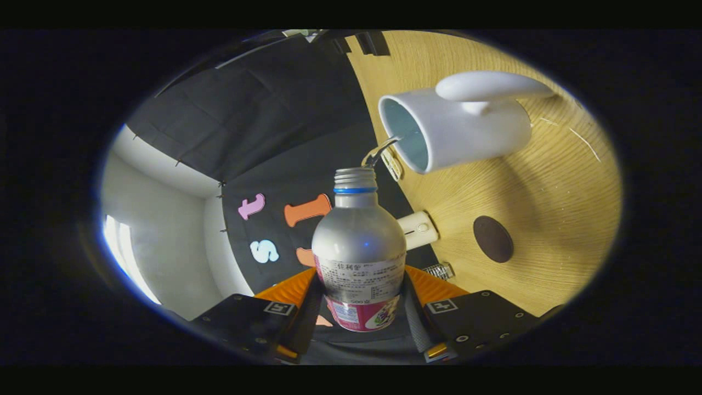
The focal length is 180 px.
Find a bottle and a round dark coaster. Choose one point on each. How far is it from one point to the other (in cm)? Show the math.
Bottle: at (359, 246), depth ≈ 9.6 cm
Round dark coaster: at (493, 239), depth ≈ 23.2 cm
Offset across the image ≈ 23.5 cm
Depth offset = 23.2 − 9.6 = 13.6 cm
Total distance = √(offset across the image² + depth offset²) = √(23.5² + 13.6²) = 27.2 cm
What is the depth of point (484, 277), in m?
0.298
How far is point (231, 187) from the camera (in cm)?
114.4
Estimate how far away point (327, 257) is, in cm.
10.1
